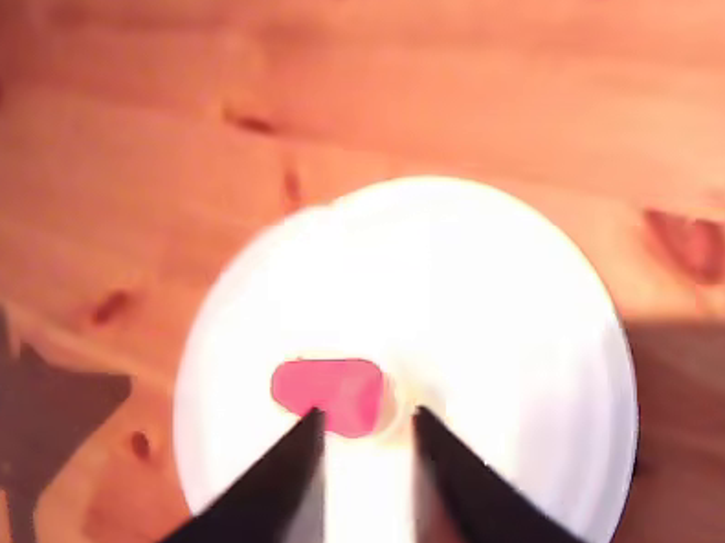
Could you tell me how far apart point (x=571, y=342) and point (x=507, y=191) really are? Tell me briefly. Around 7.8 centimetres.
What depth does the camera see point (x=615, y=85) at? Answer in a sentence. It's 35.7 centimetres away.
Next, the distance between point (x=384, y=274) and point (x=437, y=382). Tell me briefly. Around 5.8 centimetres.
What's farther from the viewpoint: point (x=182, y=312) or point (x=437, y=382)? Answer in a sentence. Point (x=182, y=312) sits farther back.
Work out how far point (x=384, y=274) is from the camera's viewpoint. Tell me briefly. About 38.4 centimetres from the camera.
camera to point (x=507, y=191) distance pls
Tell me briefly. Around 36.9 centimetres.
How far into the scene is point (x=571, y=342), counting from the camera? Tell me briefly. Depth: 32.7 centimetres.
